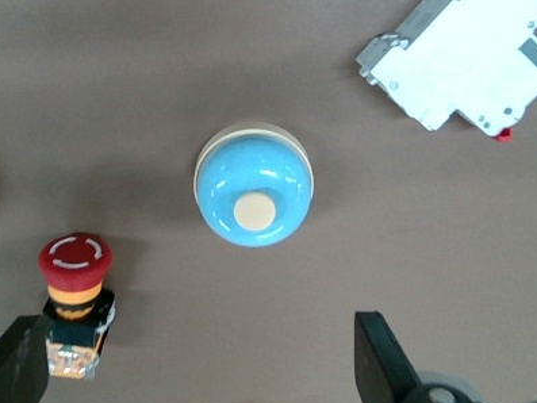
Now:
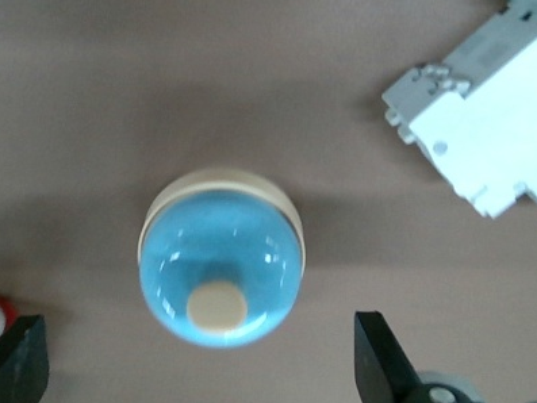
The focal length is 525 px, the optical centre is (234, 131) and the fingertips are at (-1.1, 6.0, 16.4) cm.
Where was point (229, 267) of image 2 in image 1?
[260, 185]
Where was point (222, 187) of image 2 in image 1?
[250, 132]
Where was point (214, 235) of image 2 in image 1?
[247, 165]
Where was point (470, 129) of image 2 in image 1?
[412, 71]
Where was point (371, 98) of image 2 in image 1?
[349, 61]
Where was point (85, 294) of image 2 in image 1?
[156, 226]
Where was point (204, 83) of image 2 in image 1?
[231, 62]
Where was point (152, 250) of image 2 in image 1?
[204, 182]
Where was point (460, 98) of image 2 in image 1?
[402, 50]
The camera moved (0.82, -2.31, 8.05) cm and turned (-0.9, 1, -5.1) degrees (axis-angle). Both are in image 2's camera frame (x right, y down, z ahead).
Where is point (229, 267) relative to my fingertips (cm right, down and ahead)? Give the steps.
Same point in image 1: (260, 185)
Lens distortion: small
Without the rotation = (260, 185) rotated by (0.9, -1, 5.1) degrees = (246, 178)
Disparity in y = 178 - 267 = -89 px
Pixels from centre = 178 - 131 = 47 px
Depth = (focal length * move down - pixels from centre * move ahead) / disparity = (525 * (-2.31) - 47 * 8.05) / (-89) = (-1212.75 - 378.35) / (-89) = -1591.1 / (-89) = 17.9 cm
Right of the camera = (x - centre x) * depth / focal length = (229 - 234) * 17.9 / 525 = -0.2 cm
Down from the camera = (y - centre y) * depth / focal length = (267 - 131) * 17.9 / 525 = 4.6 cm
Offset = (right, down, depth) - fingertips = (-0.2, 4.6, 17.9) - (-1.1, 6.0, 16.4) = (0.9, -1.4, 1.5) cm
Between the fingers? no
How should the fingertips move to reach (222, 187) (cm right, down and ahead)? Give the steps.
Same point in image 1: (250, 132)
Lens distortion: small
Without the rotation = (250, 132) rotated by (0.9, -1, 5.1) degrees = (241, 125)
Disparity in y = 125 - 187 = -62 px
Pixels from centre = 125 - 131 = -6 px
Depth = (focal length * move down - pixels from centre * move ahead) / disparity = (525 * (-2.31) - (-6) * 8.05) / (-62) = (-1212.75 - (-48.3)) / (-62) = -1164.45 / (-62) = 18.8 cm
Right of the camera = (x - centre x) * depth / focal length = (222 - 234) * 18.8 / 525 = -0.4 cm
Down from the camera = (y - centre y) * depth / focal length = (187 - 131) * 18.8 / 525 = 2.0 cm
Offset = (right, down, depth) - fingertips = (-0.4, 2.0, 18.8) - (-1.1, 6.0, 16.4) = (0.7, -4.0, 2.4) cm
Between the fingers? no
